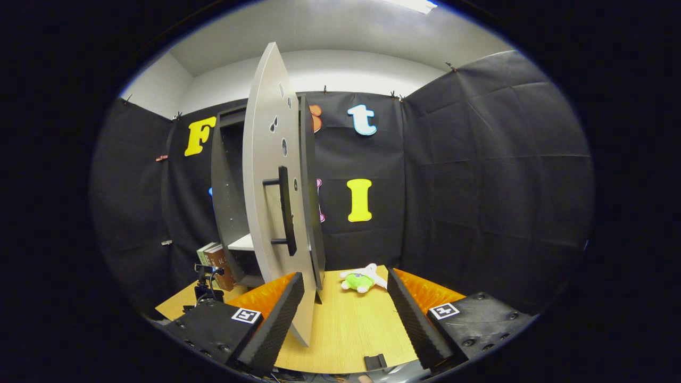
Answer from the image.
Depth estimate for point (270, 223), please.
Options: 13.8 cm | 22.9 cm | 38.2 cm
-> 22.9 cm
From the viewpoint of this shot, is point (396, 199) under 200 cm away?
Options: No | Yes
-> Yes
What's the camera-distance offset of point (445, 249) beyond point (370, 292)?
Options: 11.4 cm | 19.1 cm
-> 11.4 cm
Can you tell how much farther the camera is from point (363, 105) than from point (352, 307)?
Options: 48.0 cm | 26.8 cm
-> 48.0 cm
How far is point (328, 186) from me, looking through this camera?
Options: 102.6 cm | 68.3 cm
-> 102.6 cm
